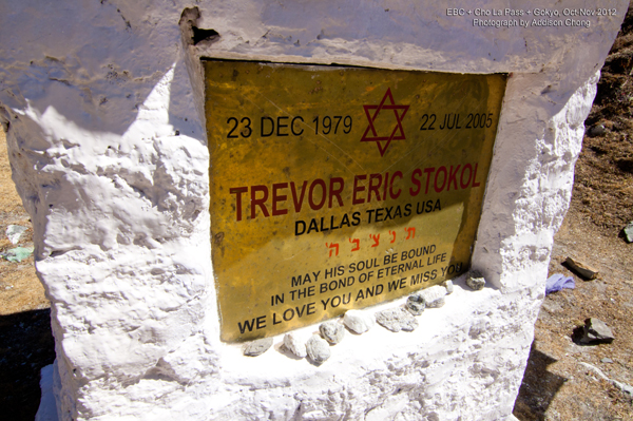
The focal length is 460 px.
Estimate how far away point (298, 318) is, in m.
0.611
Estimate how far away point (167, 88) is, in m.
0.425
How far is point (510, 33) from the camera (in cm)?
57.9
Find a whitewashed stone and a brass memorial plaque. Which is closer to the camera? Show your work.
Whitewashed stone: pixel (397, 320), depth ≈ 65.1 cm
Brass memorial plaque: pixel (341, 186), depth ≈ 58.3 cm
Compare the depths: 58.3 < 65.1
Closer to the camera: brass memorial plaque
